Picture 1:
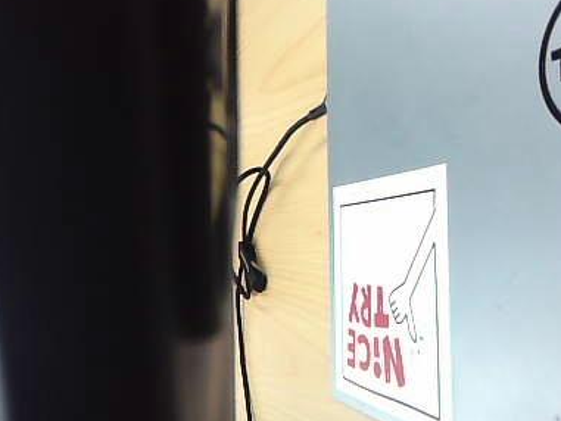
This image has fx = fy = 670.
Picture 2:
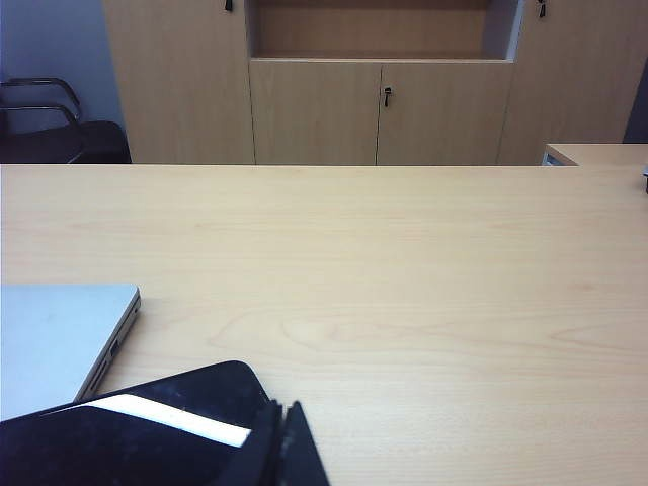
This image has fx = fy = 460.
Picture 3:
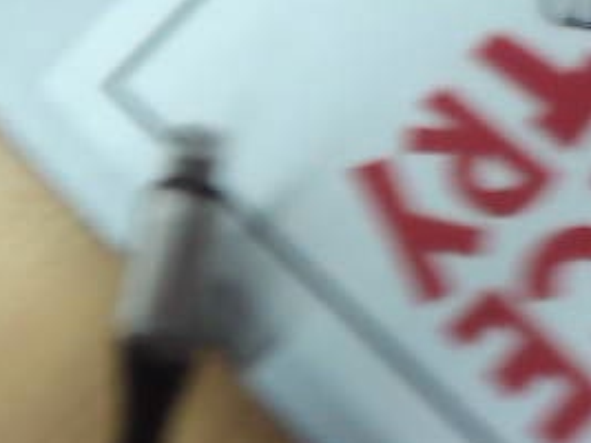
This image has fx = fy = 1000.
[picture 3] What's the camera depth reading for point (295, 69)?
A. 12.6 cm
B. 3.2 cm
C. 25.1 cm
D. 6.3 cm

A

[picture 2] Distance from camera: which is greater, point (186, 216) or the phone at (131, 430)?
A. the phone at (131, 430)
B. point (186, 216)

B

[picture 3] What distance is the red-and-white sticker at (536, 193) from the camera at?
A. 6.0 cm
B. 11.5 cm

B

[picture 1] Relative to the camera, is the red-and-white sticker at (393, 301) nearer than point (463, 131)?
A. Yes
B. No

B

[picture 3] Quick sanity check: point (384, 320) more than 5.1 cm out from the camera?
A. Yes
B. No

A

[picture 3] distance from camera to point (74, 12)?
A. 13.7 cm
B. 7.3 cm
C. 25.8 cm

A

